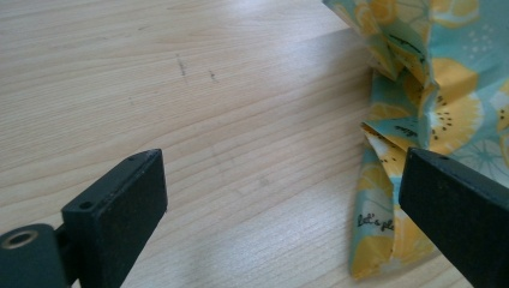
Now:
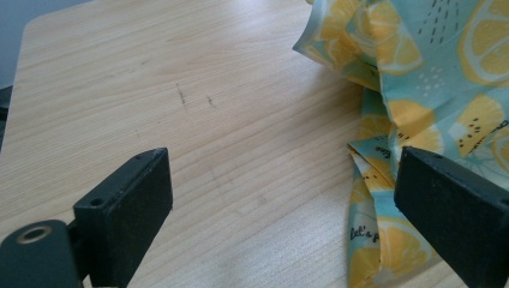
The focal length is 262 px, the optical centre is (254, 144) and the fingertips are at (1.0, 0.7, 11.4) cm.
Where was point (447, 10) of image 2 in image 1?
out of view
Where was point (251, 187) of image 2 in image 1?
[253, 167]
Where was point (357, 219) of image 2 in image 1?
[366, 205]
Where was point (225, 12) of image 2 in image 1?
out of view
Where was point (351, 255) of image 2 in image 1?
[356, 242]
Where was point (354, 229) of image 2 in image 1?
[363, 216]
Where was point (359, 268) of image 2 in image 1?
[366, 256]
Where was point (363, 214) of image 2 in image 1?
[372, 201]
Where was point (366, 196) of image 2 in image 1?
[378, 183]
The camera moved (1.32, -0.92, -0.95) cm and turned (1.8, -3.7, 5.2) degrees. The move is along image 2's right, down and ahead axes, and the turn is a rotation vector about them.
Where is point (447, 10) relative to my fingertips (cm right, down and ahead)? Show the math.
Match in image 1: out of view, so can't triangulate
Depth ≈ 12.7 cm
Right of the camera ≈ 9.5 cm
Down from the camera ≈ -6.6 cm
From the fingertips = (right, down, depth) − fingertips = (9.5, -6.6, 12.7) − (1.0, 0.7, 11.4) = (8.5, -7.3, 1.3) cm
Between the fingers? no
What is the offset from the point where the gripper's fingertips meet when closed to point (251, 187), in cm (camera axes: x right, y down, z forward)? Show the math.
Match in image 1: (253, 167)
Lens distortion: small
Corrected for the turn = (253, 167) rotated by (-1.8, 3.7, -5.2) degrees = (272, 175)
Shift in x = 272 − 251 = 21 px
Pixels from centre = 272 − 254 = 18 px
Depth = (focal length × move right − pixels from centre × move ahead) ÷ shift = (262 × 1.32 − 18 × (-0.95)) ÷ 21 = (345.84 − (-17.1)) ÷ 21 = 362.94 ÷ 21 = 17.3 cm
Right of the camera = (x − centre x) × depth ÷ focal length = (251 − 254) × 17.3 ÷ 262 = -0.2 cm
Down from the camera = (y − centre y) × depth ÷ focal length = (187 − 144) × 17.3 ÷ 262 = 2.8 cm
From the fingertips = (right, down, depth) − fingertips = (-0.2, 2.8, 17.3) − (1.0, 0.7, 11.4) = (-1.2, 2.1, 5.9) cm
Between the fingers? no
